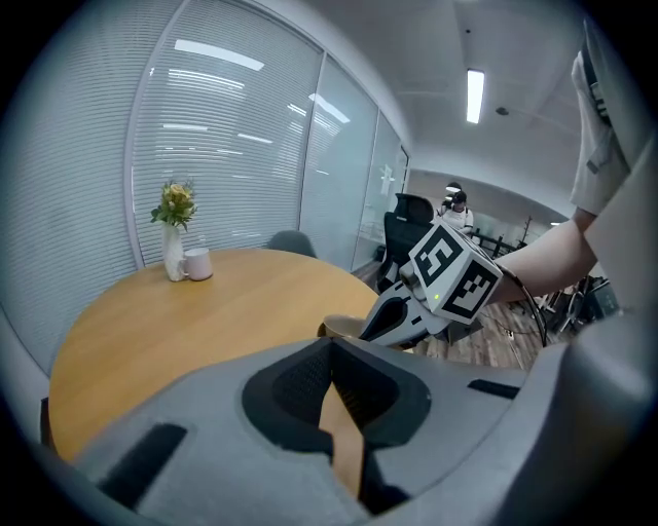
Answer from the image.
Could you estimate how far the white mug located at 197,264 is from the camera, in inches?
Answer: Approximately 16.4 inches.
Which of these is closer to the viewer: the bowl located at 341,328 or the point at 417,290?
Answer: The point at 417,290.
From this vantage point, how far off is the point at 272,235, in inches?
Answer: Approximately 43.1 inches.
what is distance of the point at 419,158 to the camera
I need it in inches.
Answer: Approximately 117.3 inches.
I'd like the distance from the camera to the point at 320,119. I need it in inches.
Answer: Approximately 39.0 inches.
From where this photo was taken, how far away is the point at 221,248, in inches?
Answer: Approximately 32.5 inches.
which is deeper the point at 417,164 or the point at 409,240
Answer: The point at 417,164.
